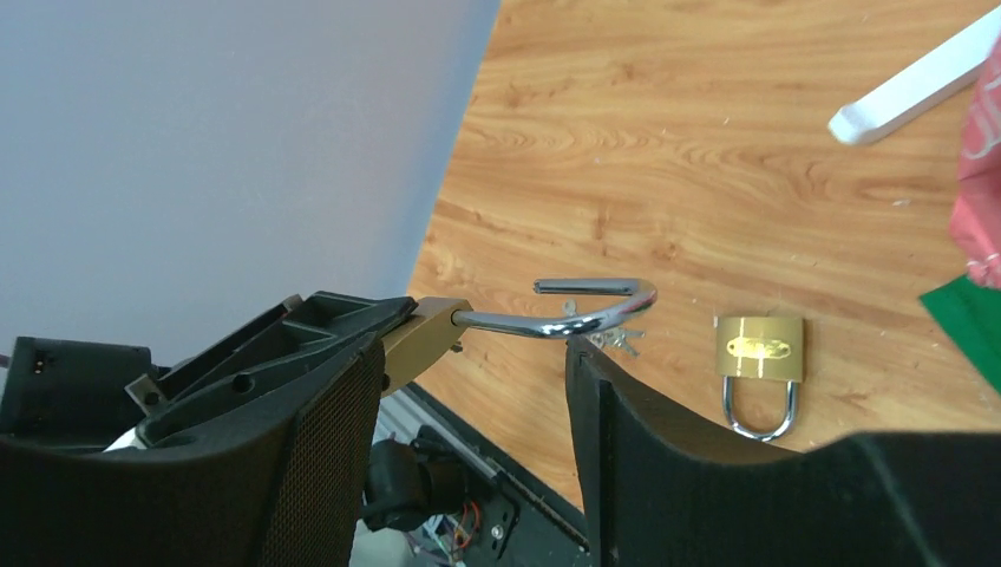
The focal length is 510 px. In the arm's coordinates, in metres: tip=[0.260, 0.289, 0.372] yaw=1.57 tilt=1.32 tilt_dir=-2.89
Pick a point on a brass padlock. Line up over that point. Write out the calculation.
Brass padlock: at (759, 341)
Where the gripper would land: (814, 420)
Offset right in the image ≈ -0.024 m
Offset up in the image ≈ 0.062 m
Image right, in the arm's axes = (cos(yaw), sin(yaw)) = (cos(1.57), sin(1.57)) = (0.001, 1.000)
Image up, in the arm's axes = (-sin(yaw), cos(yaw)) = (-1.000, 0.001)
Move = offset right · image right + offset up · image up = -0.024 · (0.001, 1.000) + 0.062 · (-1.000, 0.001) = (-0.062, -0.024) m
Goal = tip + move = (0.260, 0.289) + (-0.062, -0.024) = (0.198, 0.265) m
Length of the move = √((-0.062)² + (-0.024)²) = 0.066 m
Already lined up (within 0.02 m)? 0.066 ≥ 0.02, so no
